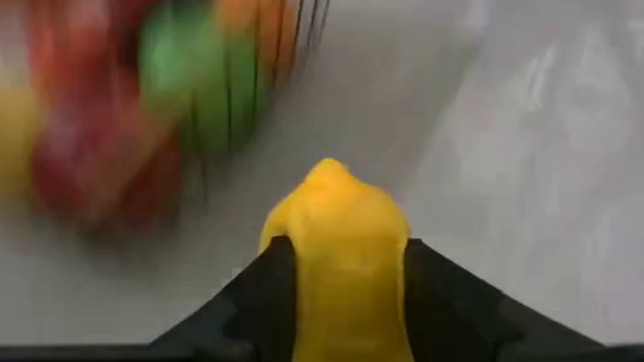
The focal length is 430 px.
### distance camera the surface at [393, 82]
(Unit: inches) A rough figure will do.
Its depth is about 14 inches.

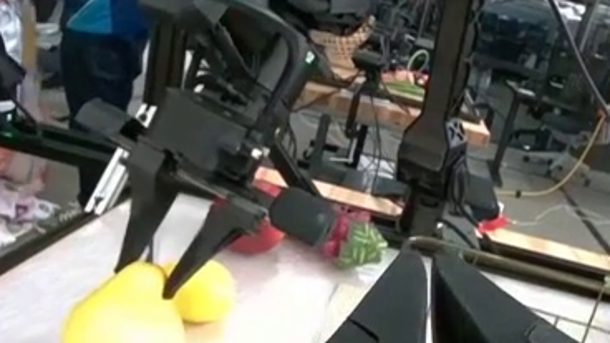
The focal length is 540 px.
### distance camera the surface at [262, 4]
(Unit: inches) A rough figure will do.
Its depth is about 14 inches.

